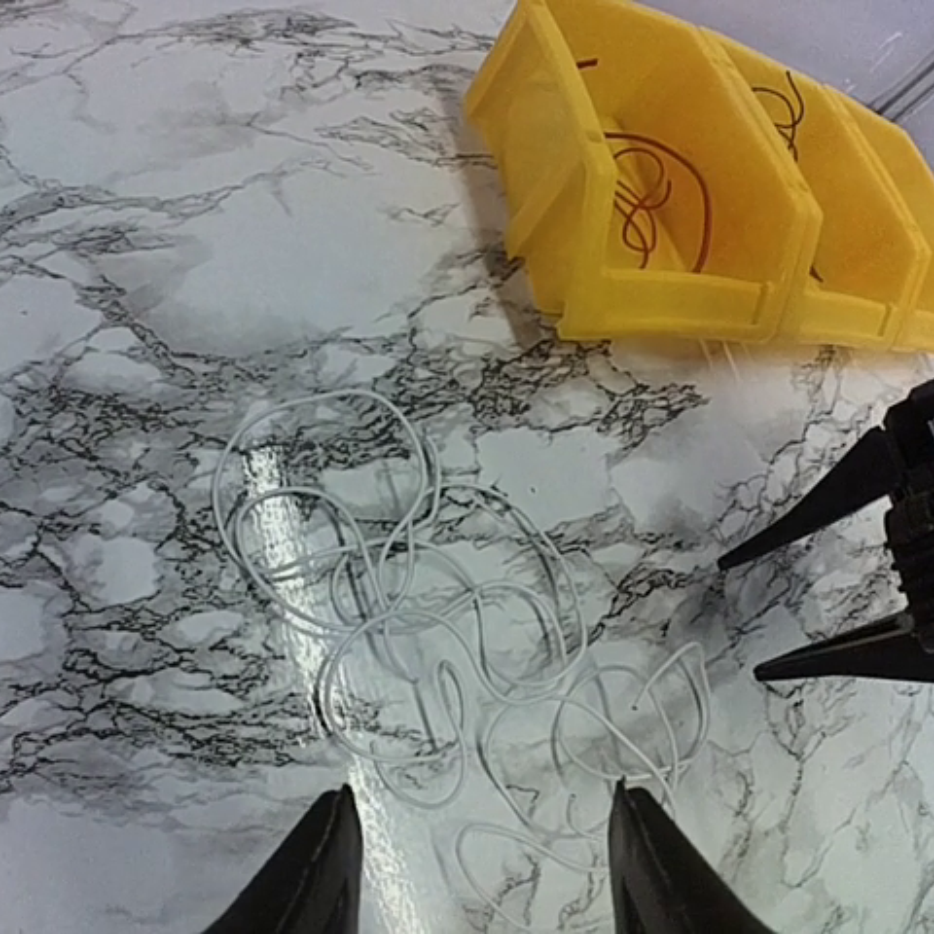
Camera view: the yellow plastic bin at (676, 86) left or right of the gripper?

right

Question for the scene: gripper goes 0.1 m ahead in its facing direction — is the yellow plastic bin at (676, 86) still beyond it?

yes

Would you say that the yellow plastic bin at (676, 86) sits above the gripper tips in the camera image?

yes

